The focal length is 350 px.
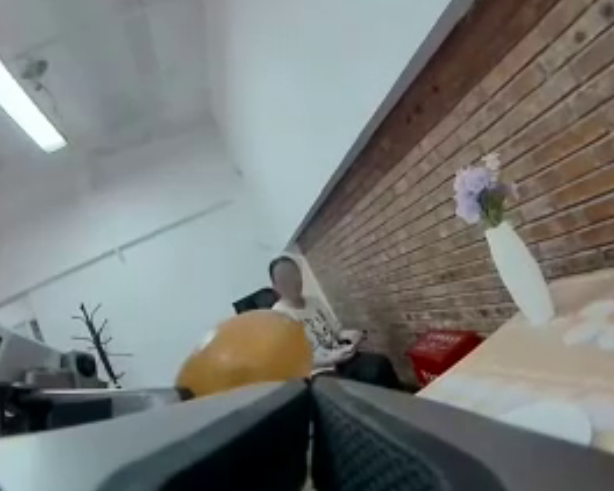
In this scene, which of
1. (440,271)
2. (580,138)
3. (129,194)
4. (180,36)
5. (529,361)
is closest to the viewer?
(529,361)

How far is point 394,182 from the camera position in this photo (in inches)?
58.19

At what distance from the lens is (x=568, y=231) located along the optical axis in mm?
805

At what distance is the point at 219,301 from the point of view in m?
3.264

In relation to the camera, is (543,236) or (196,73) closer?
(543,236)

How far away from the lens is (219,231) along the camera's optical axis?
3.411 metres

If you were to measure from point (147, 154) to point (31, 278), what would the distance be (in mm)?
1713

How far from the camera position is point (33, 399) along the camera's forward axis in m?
0.158

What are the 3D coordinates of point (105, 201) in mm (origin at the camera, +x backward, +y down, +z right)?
(-3243, -413, -2028)

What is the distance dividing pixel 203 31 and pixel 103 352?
280.8 cm

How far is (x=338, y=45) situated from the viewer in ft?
3.643

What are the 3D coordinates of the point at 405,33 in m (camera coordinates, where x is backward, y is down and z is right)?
(-0.823, -0.565, 0.268)

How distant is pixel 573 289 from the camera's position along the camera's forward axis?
0.655 m

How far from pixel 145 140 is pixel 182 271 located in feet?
4.838

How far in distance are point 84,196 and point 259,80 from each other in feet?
7.870

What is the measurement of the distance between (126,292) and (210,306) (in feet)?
2.643

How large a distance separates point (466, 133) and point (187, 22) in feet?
7.759

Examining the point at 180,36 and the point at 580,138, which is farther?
the point at 180,36

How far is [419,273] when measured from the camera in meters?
1.604

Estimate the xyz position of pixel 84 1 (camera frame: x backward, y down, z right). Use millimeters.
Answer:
(-1734, -1548, -1460)

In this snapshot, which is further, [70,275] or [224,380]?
[70,275]

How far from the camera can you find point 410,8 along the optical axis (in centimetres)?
76.0

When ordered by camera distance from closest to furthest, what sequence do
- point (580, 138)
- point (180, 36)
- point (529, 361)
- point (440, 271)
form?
point (529, 361) → point (580, 138) → point (440, 271) → point (180, 36)
